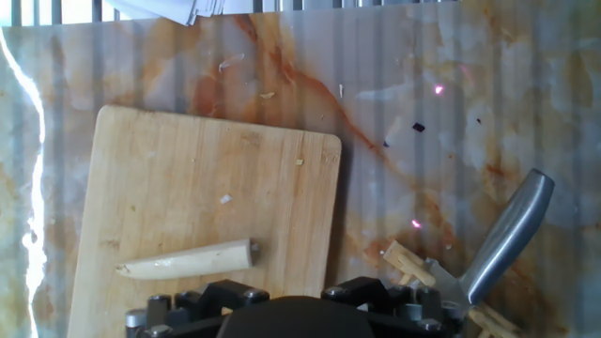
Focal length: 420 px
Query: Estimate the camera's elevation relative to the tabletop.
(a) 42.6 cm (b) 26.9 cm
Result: a
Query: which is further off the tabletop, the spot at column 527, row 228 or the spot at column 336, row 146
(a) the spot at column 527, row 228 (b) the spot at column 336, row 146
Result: a
